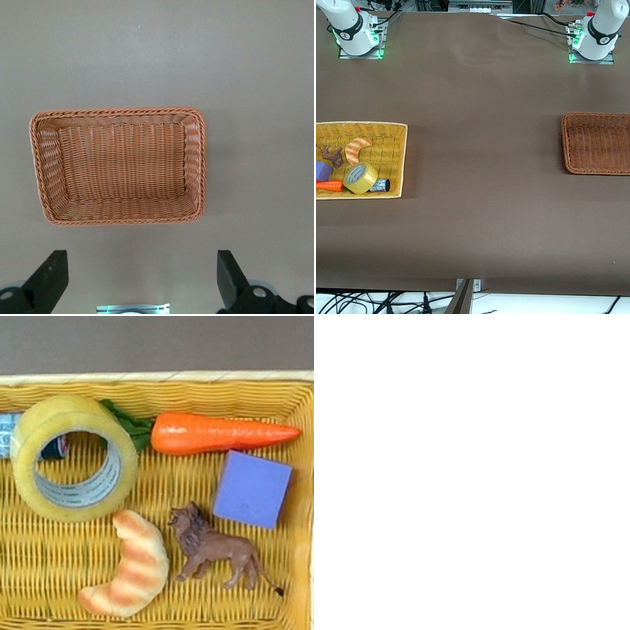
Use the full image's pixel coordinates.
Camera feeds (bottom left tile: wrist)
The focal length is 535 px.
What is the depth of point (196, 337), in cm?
53.9
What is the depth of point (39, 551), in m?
0.570
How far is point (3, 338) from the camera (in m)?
0.541
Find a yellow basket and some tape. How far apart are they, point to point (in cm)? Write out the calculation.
Yellow basket: at (121, 381), depth ~ 48.7 cm
Tape: at (29, 463), depth ~ 46.5 cm
Gap across the image ~ 10.9 cm
Depth gap = 48.7 - 46.5 = 2.2 cm
Distance = sqrt(gap across the image**2 + depth gap**2) = sqrt(10.9**2 + 2.2**2) = 11.1 cm
